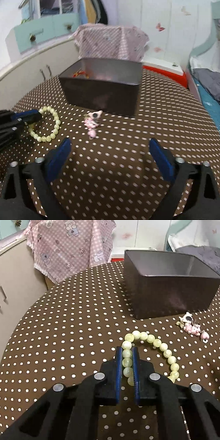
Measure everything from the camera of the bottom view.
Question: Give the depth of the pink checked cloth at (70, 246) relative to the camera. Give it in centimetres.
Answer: Somewhere near 73 centimetres.

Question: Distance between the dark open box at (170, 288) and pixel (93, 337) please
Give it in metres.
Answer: ~0.11 metres

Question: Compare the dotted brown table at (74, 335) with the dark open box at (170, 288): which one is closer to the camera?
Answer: It looks like the dark open box is nearer.

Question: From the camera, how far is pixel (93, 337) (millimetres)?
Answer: I'd estimate 164 millimetres.

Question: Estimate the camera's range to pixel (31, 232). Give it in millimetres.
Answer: Maybe 591 millimetres.

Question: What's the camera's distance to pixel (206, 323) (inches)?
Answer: That's 7 inches.

